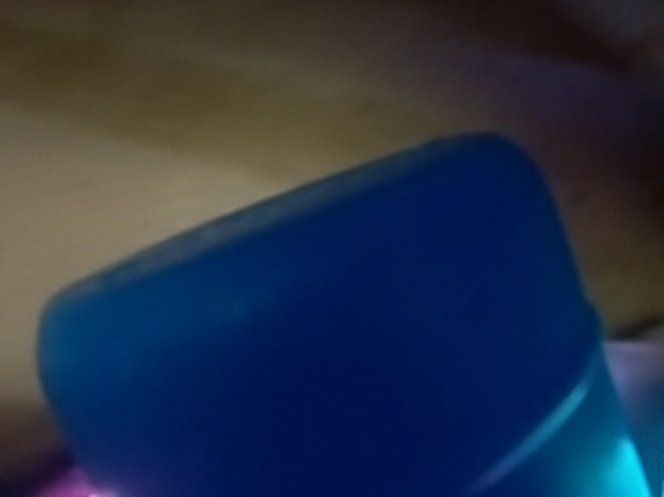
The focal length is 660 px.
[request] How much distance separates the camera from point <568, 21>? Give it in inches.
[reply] That's 3.1 in.
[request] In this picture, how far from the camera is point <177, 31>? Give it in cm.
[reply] I'd say 8.0 cm.
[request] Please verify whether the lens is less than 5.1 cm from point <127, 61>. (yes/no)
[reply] No.
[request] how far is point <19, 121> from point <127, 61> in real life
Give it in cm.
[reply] Around 1.5 cm, point to point.
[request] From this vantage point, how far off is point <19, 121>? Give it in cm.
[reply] It's roughly 8.1 cm from the lens.
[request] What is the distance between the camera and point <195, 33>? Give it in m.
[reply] Depth: 0.080 m.
